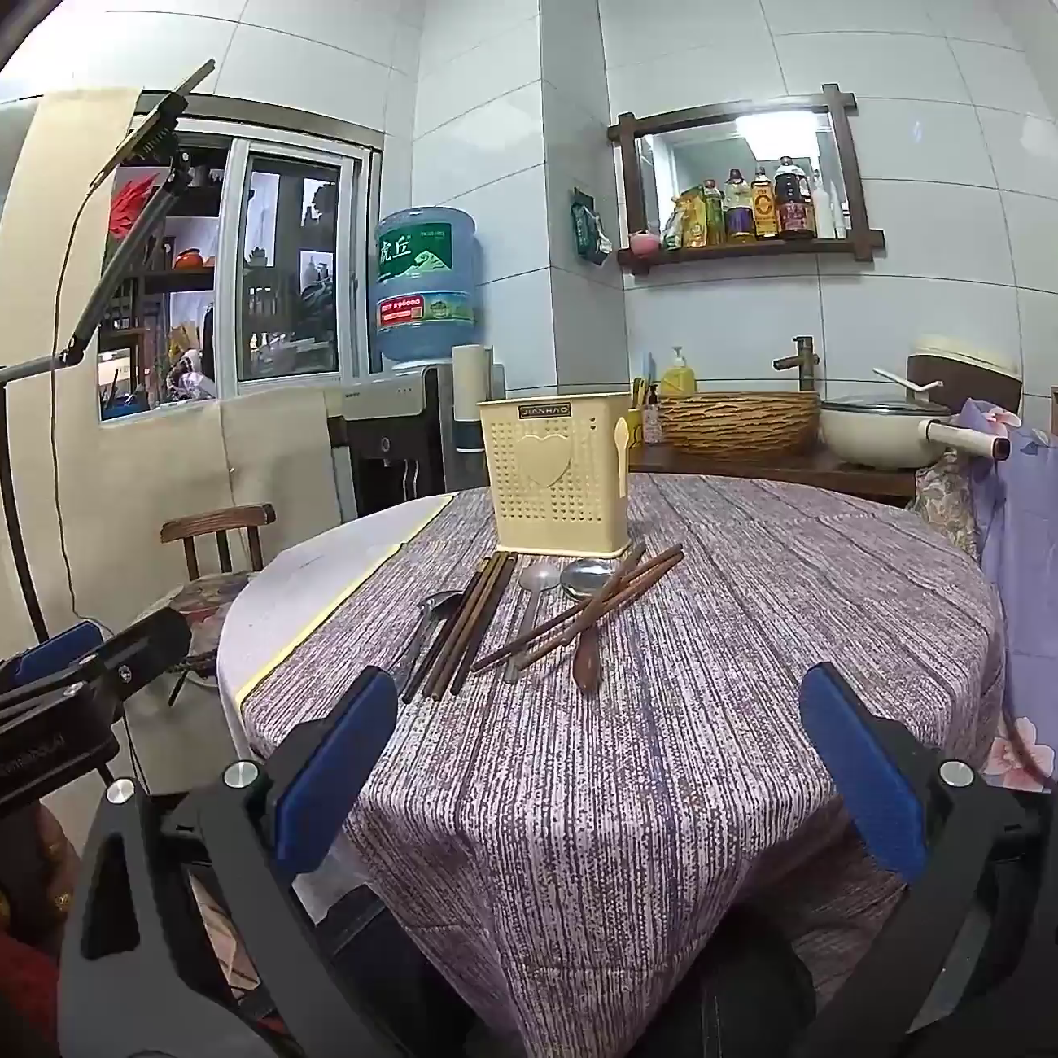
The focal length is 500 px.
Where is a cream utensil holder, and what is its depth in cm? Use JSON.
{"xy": [557, 468], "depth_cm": 46.9}
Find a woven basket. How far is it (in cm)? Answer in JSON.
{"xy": [710, 424], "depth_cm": 99.1}
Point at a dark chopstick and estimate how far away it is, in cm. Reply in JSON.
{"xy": [507, 574], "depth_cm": 43.9}
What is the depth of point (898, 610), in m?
0.31
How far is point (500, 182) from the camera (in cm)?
108.0
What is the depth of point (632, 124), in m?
1.20
